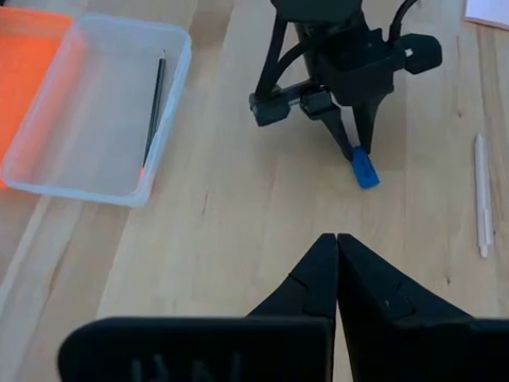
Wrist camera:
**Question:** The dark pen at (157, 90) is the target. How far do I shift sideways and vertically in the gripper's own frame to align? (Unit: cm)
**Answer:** Left 18.0 cm / up 3.3 cm.

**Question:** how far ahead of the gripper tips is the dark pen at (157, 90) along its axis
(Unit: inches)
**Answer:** 12.4 in.

